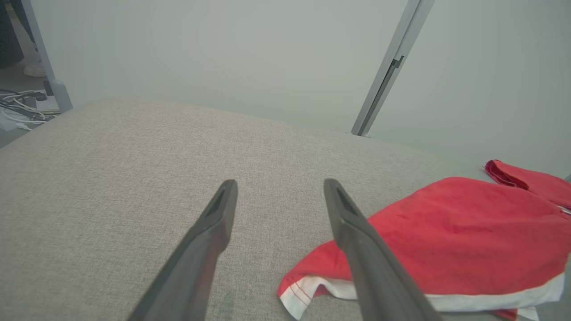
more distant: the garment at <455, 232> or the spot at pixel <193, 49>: the spot at pixel <193, 49>
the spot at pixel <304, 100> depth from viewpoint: 685 mm
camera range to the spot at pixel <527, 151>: 816 mm
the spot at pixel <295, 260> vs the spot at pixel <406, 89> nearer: the spot at pixel <295, 260>
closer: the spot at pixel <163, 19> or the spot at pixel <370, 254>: the spot at pixel <370, 254>
